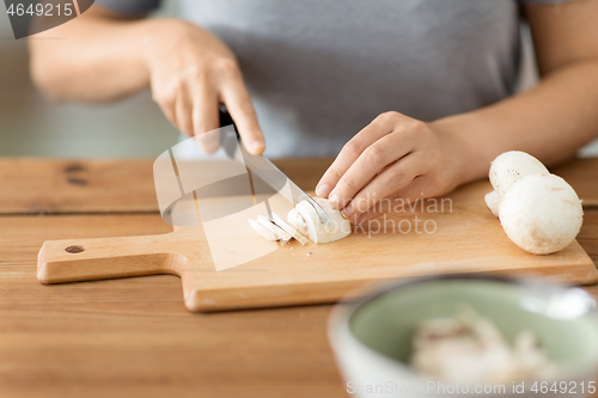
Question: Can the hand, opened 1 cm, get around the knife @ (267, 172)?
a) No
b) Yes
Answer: a

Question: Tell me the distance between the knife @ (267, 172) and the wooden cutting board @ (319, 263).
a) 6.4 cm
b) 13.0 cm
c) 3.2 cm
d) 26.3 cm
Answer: b

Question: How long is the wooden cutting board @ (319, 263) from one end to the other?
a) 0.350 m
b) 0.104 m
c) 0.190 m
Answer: a

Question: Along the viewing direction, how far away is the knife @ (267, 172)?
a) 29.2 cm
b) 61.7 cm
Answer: b

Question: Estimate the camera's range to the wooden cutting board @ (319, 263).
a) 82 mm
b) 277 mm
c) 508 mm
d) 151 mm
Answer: c

